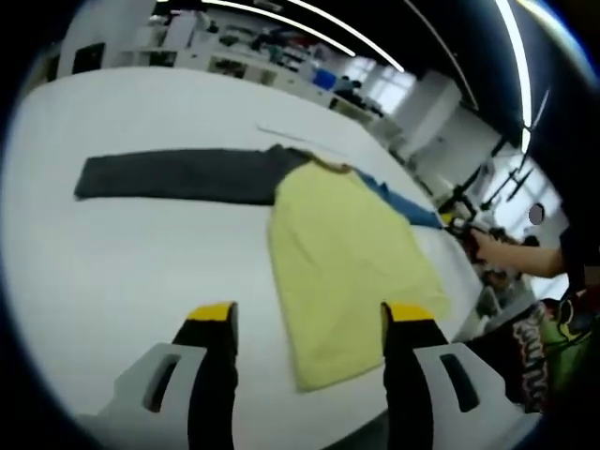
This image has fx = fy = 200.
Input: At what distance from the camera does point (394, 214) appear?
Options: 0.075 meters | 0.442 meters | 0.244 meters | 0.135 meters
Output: 0.442 meters
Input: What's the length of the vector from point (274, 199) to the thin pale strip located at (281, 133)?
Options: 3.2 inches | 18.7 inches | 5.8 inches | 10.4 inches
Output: 10.4 inches
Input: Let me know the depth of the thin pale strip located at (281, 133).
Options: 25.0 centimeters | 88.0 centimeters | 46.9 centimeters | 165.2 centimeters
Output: 46.9 centimeters
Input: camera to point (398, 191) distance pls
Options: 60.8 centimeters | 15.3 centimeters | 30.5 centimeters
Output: 60.8 centimeters
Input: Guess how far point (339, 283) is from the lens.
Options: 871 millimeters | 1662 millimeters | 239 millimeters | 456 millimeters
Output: 239 millimeters
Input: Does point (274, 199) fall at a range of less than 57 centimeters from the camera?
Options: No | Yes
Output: Yes
